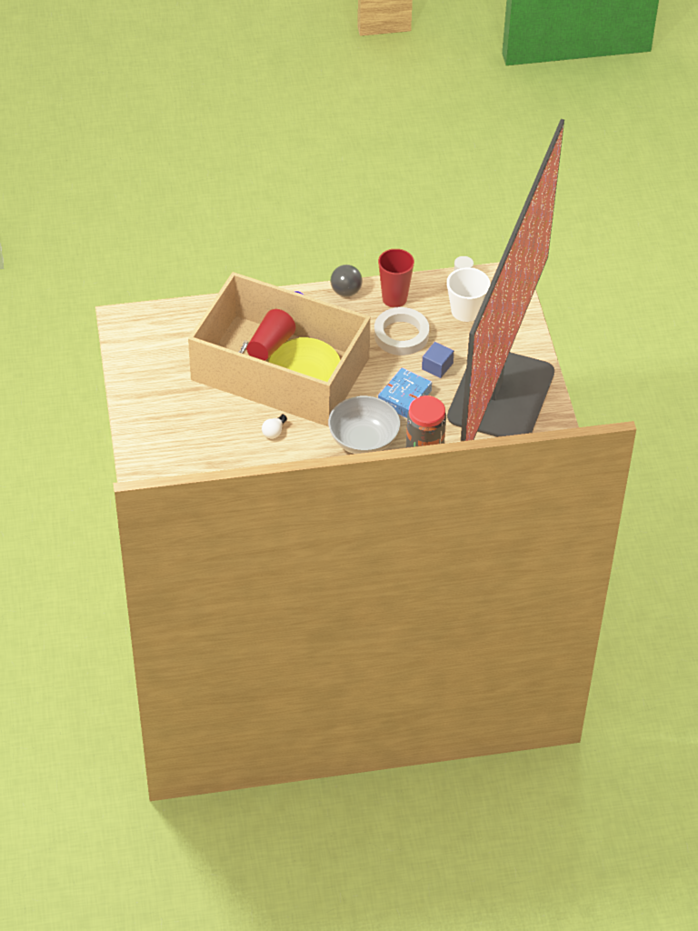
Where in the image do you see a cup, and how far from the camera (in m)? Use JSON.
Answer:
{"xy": [395, 276], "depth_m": 4.263}

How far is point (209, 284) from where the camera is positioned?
5.399 m

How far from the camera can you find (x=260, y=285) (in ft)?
13.853

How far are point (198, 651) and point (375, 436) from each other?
537 millimetres

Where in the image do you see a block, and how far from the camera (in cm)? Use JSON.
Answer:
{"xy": [437, 359], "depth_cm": 420.1}

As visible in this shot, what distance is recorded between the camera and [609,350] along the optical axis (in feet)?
17.292

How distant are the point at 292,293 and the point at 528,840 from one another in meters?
1.229

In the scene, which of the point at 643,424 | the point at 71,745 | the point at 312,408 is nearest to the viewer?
the point at 312,408

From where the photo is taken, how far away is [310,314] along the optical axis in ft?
13.851

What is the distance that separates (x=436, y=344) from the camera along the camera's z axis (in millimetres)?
4228

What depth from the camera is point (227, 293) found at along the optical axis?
423.0 centimetres

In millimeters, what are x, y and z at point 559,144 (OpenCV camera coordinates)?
(399, -610, 4029)

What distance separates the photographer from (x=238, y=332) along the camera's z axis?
14.085ft

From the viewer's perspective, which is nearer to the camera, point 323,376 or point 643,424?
point 323,376

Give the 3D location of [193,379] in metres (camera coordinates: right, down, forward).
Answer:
(-0.309, -0.170, 4.208)

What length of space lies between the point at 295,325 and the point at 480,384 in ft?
1.773

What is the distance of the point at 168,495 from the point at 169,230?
196.9cm

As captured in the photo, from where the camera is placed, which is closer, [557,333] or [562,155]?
[557,333]

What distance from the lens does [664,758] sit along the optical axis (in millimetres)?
4514
